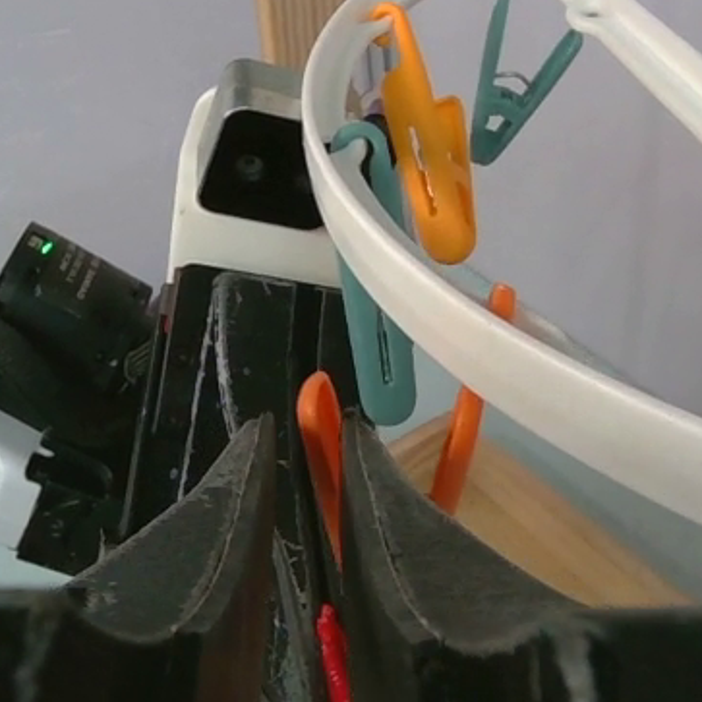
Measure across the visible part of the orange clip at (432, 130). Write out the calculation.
Real size ≈ 2.1 cm
Endpoints: (394, 139), (464, 123)
Size in pixels = √((464 - 394)² + (139 - 123)²) = 72 px
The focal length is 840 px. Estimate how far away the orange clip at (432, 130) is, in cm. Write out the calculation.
Depth = focal length · real size / size in pixels = 840 · 2.1 / 72 = 24.5 cm
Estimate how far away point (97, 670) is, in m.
0.038
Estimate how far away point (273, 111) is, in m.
0.223
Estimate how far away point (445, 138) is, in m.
0.237
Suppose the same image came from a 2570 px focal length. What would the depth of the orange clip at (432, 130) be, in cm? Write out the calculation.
Depth = focal length · real size / size in pixels = 2570 · 2.1 / 72 = 75.0 cm
